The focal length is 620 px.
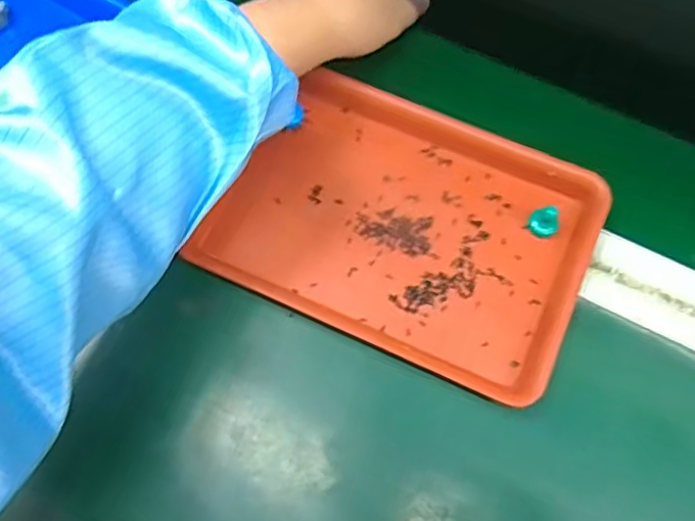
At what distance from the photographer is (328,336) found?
37.8cm

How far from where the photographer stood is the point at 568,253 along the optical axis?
0.390 meters

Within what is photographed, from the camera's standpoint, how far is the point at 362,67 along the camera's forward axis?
0.877m

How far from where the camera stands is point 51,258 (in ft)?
0.773

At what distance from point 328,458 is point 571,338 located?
0.159 m

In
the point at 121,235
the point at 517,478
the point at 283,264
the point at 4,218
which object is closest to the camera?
the point at 4,218

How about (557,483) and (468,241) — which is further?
(468,241)

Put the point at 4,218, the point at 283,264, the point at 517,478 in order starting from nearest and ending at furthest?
the point at 4,218 < the point at 517,478 < the point at 283,264

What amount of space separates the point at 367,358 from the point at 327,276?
2.24 inches

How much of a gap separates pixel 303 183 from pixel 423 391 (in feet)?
0.508

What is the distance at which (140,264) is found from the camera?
286mm

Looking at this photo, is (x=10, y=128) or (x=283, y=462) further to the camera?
(x=283, y=462)

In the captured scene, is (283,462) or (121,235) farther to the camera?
(283,462)

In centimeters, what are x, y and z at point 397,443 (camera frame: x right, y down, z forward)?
(2.8, 10.5, 35.7)

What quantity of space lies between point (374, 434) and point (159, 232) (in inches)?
6.58

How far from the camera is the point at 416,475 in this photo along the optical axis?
0.352 metres

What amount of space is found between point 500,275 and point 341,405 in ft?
0.416

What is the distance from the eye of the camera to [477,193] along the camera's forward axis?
1.336ft

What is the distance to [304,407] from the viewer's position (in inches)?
14.40

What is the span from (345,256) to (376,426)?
10.5 cm

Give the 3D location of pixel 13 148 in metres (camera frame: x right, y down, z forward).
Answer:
(-0.127, -0.043, 0.238)

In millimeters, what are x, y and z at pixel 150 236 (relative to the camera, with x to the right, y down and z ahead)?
(-91, -11, 289)

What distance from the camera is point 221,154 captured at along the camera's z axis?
0.312 m
